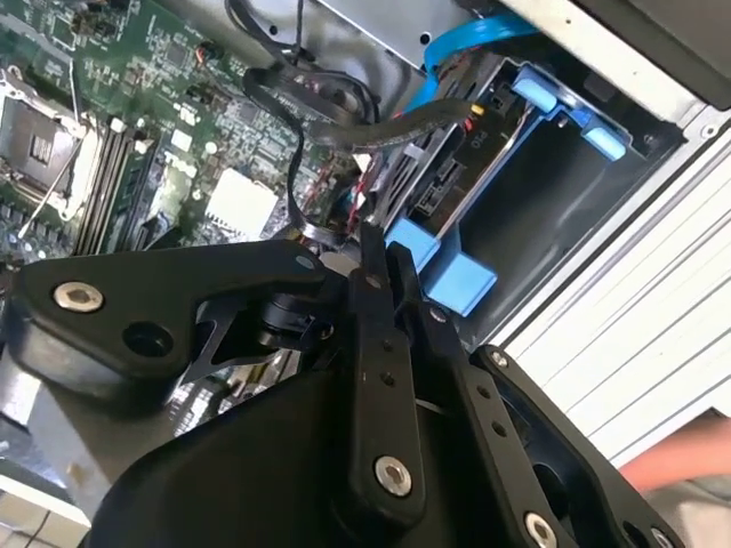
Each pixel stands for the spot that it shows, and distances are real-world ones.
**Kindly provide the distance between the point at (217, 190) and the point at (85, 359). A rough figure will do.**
about 12 inches

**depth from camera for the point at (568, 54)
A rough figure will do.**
about 6 inches

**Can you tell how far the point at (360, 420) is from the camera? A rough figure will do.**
about 3 inches

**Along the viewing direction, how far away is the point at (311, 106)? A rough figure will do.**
about 12 inches

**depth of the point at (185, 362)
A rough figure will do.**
about 3 inches

